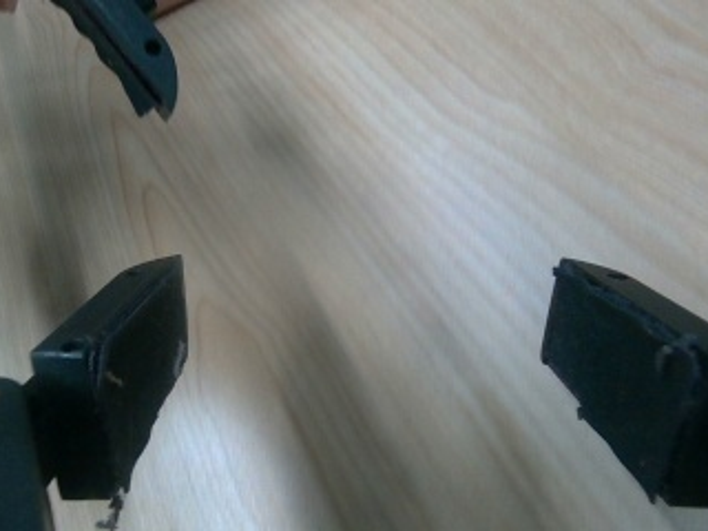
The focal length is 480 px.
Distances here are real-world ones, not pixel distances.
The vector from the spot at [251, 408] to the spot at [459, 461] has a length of 5.8 cm.
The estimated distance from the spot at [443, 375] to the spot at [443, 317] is 1.7 cm.
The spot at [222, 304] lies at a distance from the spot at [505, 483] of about 9.6 cm.
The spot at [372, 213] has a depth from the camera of 16.3 cm.
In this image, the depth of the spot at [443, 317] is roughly 14.3 cm.
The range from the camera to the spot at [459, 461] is 12.5 cm.
